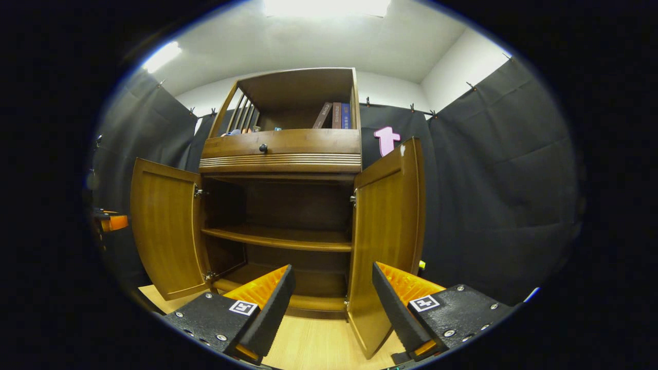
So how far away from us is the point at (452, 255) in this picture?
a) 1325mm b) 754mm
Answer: b) 754mm
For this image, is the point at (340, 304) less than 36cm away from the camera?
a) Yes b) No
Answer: b) No
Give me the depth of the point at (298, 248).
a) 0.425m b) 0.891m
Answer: a) 0.425m
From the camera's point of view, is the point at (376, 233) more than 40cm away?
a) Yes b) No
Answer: b) No
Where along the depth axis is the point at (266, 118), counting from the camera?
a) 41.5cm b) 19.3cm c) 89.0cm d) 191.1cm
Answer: c) 89.0cm
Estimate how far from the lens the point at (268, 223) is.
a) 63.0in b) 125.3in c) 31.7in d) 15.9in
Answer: c) 31.7in
